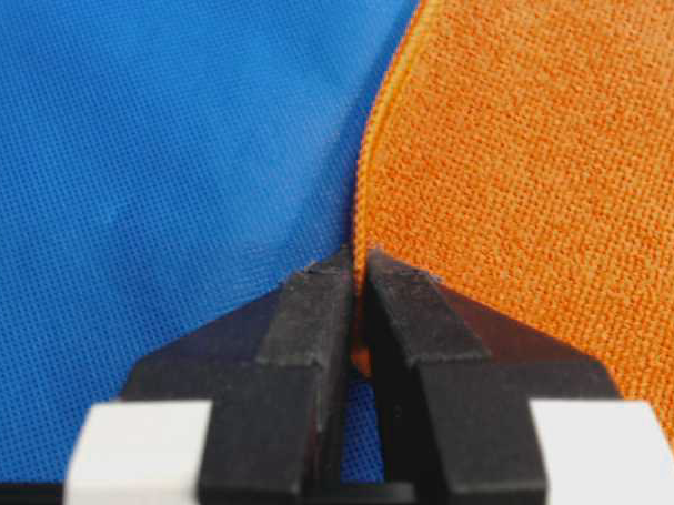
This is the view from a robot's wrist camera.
estimated depth of pixel 527,300 = 165 millimeters
estimated depth of pixel 595,334 = 163 millimeters
estimated depth of pixel 117,319 = 150 millimeters
estimated depth of pixel 498,169 = 169 millimeters
